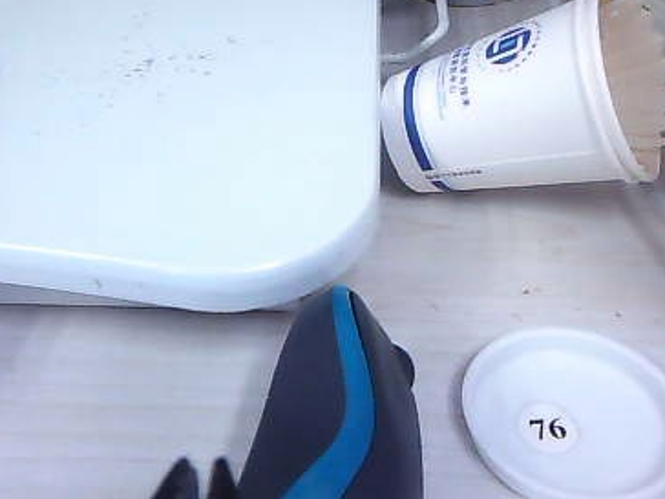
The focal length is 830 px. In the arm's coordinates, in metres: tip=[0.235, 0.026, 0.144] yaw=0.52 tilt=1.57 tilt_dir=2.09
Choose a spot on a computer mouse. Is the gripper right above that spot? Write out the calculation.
Computer mouse: pixel (338, 450)
Spot straight below the gripper: below the image
Gap right in the image ~ 0.015 m
Gap up in the image ~ 0.074 m
Image right, in the arm's axes = (cos(yaw), sin(yaw)) = (cos(0.52), sin(0.52)) = (0.868, 0.497)
Image up, in the arm's axes = (-sin(yaw), cos(yaw)) = (-0.497, 0.868)
Move = gap right * image right + gap up * image up = 0.015 * (0.868, 0.497) + 0.074 * (-0.497, 0.868) = (-0.024, 0.072) m
New position = tip + move = (0.235, 0.026) + (-0.024, 0.072) = (0.211, 0.098) m
Distance to move = sqrt((-0.024)**2 + 0.072**2) = 0.076 m
Lined up (within 0.02 m)? 0.076 >= 0.02, so no
